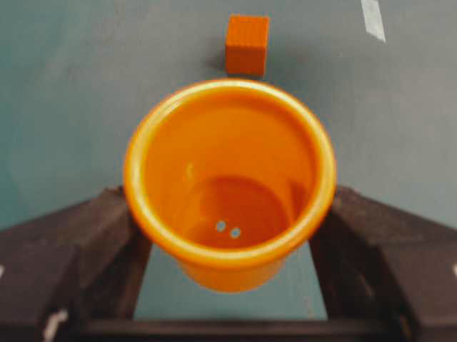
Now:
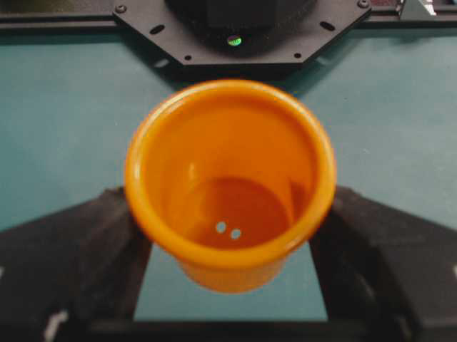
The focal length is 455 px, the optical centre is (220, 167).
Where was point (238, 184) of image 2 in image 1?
moved
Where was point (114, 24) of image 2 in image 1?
out of view
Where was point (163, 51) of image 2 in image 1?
out of view
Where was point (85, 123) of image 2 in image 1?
out of view
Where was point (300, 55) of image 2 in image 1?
out of view
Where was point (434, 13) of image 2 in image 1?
out of view
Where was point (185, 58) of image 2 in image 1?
out of view
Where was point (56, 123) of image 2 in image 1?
out of view
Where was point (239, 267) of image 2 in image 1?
moved
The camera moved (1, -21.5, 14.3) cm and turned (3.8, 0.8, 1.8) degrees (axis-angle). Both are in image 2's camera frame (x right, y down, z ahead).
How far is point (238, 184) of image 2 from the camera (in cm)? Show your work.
In image 1: it moved, so can't triangulate
Depth ≈ 16.0 cm
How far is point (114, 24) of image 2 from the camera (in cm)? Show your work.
In image 1: out of view, so can't triangulate
Depth ≈ 34.0 cm
